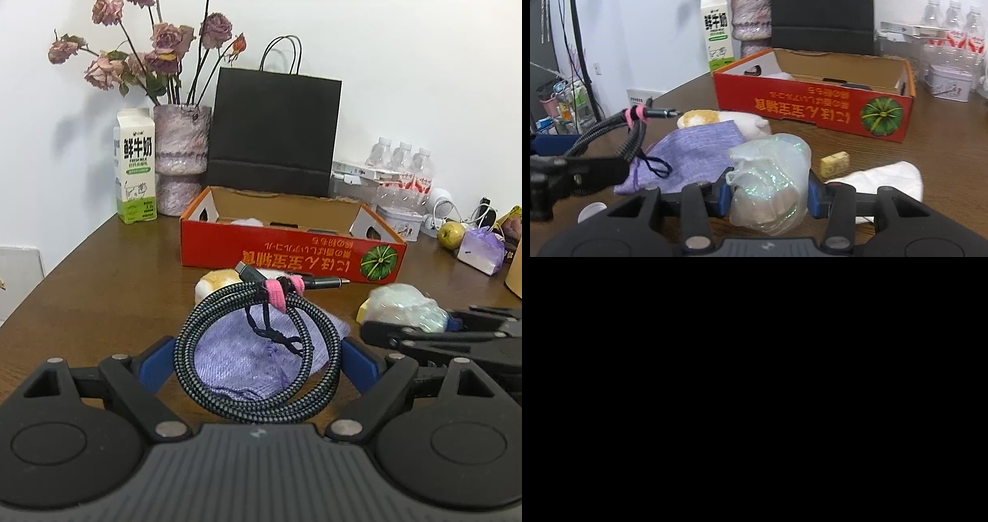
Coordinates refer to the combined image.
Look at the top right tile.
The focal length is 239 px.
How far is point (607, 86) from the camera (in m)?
1.291
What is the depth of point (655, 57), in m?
0.969
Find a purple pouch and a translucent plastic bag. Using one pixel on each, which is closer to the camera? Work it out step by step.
Purple pouch: pixel (701, 155), depth ≈ 23.0 cm
Translucent plastic bag: pixel (768, 183), depth ≈ 10.8 cm
Depths: 10.8 < 23.0
Closer to the camera: translucent plastic bag
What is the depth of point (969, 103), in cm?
38.7
